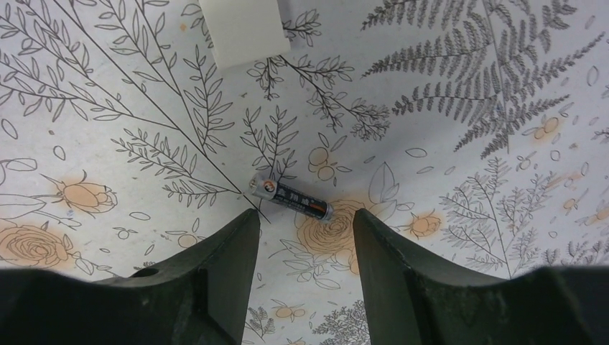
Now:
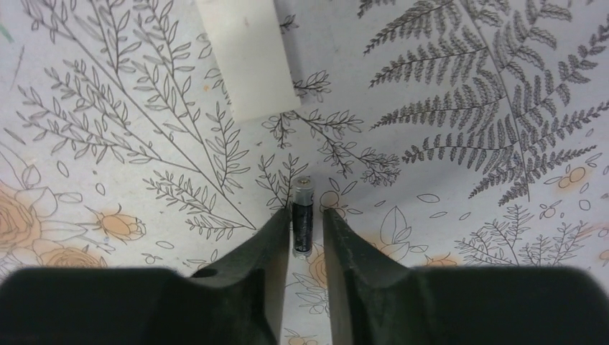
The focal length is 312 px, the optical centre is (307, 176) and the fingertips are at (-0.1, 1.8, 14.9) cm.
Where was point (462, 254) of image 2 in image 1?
[446, 210]
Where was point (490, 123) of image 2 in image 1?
[477, 72]
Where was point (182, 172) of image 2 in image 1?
[158, 129]
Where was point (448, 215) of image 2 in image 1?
[434, 170]
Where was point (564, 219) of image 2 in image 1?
[537, 170]
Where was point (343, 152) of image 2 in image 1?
[333, 103]
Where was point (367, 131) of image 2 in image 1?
[358, 80]
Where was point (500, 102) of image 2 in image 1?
[488, 48]
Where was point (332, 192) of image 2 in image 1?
[321, 149]
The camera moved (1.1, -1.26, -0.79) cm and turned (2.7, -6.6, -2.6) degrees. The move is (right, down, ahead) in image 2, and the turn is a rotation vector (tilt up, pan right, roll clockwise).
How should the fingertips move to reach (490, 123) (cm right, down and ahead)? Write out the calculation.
Match in image 1: (477, 72)
Lens distortion: small
Without the rotation = (477, 72) rotated by (-2.7, 6.6, 2.6) degrees = (529, 90)
Disparity in x = 529 - 490 = 39 px
Pixels from centre = 529 - 307 = 222 px
Depth = (focal length * move right - pixels from centre * move ahead) / disparity = (312 * 1.1 - 222 * (-0.79)) / 39 = (343.2 - (-175.38)) / 39 = 518.58 / 39 = 13.3 cm
Right of the camera = (x - centre x) * depth / focal length = (490 - 307) * 13.3 / 312 = 7.8 cm
Down from the camera = (y - centre y) * depth / focal length = (123 - 176) * 13.3 / 312 = -2.3 cm
Offset = (right, down, depth) - fingertips = (7.8, -2.3, 13.3) - (-0.1, 1.8, 14.9) = (7.9, -4.1, -1.6) cm
If I closed now, would that point be between the fingertips? no
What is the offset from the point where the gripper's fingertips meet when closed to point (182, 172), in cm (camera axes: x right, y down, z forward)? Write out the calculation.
Match in image 1: (158, 129)
Lens distortion: small
Without the rotation = (158, 129) rotated by (-2.7, 6.6, 2.6) degrees = (203, 140)
Disparity in y = 140 - 172 = -32 px
Pixels from centre = 140 - 176 = -36 px
Depth = (focal length * move down - pixels from centre * move ahead) / disparity = (312 * (-1.26) - (-36) * (-0.79)) / (-32) = (-393.12 - 28.44) / (-32) = -421.56 / (-32) = 13.2 cm
Right of the camera = (x - centre x) * depth / focal length = (182 - 307) * 13.2 / 312 = -5.3 cm
Down from the camera = (y - centre y) * depth / focal length = (172 - 176) * 13.2 / 312 = -0.2 cm
Offset = (right, down, depth) - fingertips = (-5.3, -0.2, 13.2) - (-0.1, 1.8, 14.9) = (-5.2, -2.0, -1.7) cm
If I closed now, would that point be between the fingertips? no
